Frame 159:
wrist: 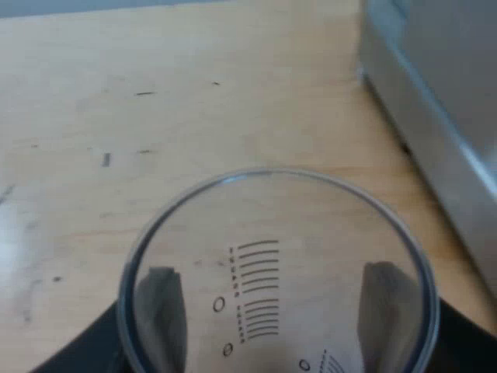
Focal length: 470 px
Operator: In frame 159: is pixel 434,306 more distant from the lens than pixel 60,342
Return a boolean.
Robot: False
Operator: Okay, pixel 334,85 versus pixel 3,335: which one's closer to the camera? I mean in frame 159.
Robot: Pixel 3,335
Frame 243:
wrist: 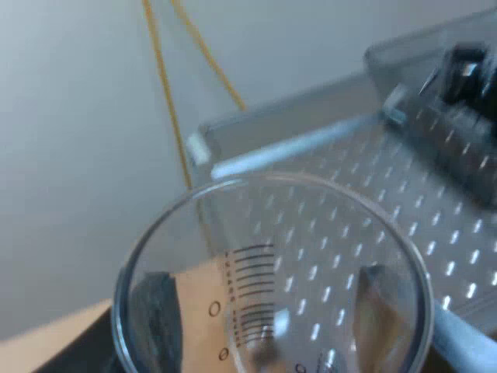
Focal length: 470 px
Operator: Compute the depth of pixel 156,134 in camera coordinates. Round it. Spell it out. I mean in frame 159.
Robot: Twenty-nine centimetres
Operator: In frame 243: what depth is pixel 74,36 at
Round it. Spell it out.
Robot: Ninety centimetres
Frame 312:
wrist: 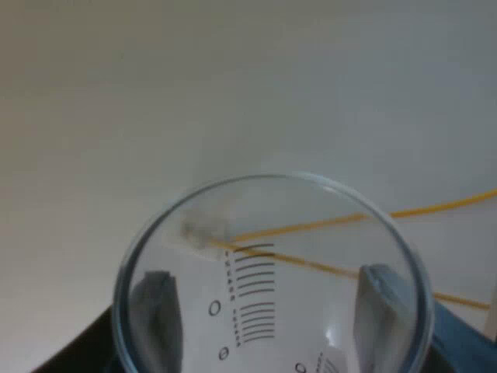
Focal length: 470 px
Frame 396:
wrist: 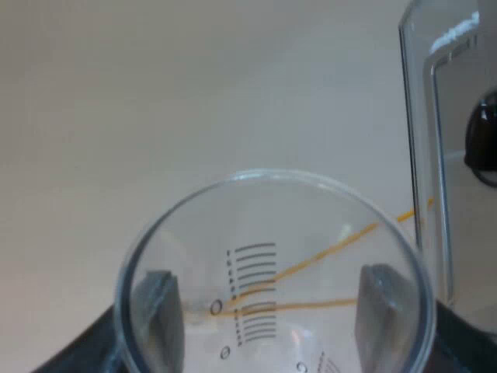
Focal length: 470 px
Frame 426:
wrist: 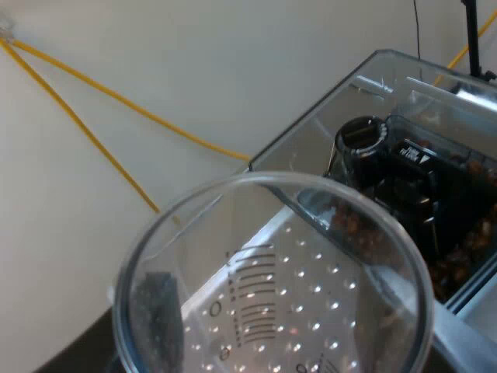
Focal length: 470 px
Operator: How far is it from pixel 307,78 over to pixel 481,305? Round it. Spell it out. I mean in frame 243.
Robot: Ninety-eight centimetres
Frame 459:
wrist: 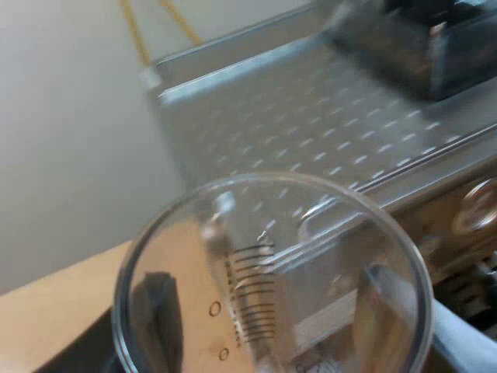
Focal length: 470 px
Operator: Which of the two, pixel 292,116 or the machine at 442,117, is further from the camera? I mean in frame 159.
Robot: Pixel 292,116
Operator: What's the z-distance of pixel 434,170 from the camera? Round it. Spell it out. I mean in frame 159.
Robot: Twenty-two centimetres
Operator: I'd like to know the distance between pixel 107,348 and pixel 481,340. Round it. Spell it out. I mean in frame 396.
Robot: Six centimetres
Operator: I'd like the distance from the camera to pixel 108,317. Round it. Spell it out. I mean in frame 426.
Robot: Nine centimetres
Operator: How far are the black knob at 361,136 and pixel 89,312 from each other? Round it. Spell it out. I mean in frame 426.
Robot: Ninety-six centimetres
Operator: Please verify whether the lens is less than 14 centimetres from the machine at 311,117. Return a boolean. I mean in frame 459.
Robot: False
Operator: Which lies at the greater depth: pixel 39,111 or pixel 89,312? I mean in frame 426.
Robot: Pixel 89,312
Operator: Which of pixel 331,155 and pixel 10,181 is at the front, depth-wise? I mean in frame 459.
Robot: Pixel 331,155
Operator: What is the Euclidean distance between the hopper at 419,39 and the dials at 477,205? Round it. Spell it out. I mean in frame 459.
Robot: Eleven centimetres
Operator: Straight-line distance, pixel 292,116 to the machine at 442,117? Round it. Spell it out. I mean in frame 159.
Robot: Eleven centimetres
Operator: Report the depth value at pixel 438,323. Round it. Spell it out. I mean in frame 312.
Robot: Nine centimetres
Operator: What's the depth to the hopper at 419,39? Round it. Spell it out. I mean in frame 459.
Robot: Thirty centimetres
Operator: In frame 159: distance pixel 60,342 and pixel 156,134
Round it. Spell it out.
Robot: Fourteen centimetres
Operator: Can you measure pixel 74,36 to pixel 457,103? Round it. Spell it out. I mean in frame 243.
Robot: Seventy-seven centimetres
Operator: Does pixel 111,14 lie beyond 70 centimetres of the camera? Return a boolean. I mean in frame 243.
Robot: True
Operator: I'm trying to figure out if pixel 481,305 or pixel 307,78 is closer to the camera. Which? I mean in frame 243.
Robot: Pixel 481,305
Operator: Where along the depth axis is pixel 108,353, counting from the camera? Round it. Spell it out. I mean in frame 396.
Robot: Eight centimetres
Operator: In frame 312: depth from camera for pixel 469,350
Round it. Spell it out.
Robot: Eight centimetres
